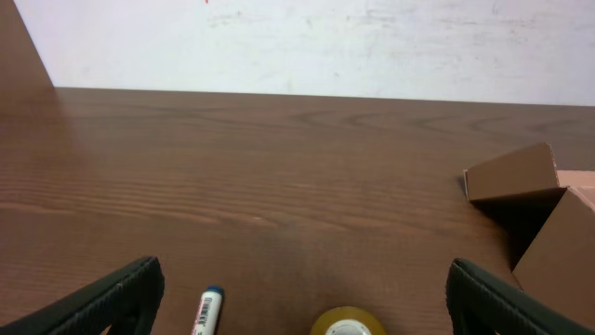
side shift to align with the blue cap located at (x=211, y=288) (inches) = left: 3
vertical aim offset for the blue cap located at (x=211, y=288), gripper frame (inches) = down: 5
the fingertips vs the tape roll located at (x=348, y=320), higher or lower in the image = higher
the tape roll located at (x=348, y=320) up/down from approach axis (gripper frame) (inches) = down: 5
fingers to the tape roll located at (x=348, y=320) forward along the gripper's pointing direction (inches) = 3
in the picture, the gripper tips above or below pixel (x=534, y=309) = above
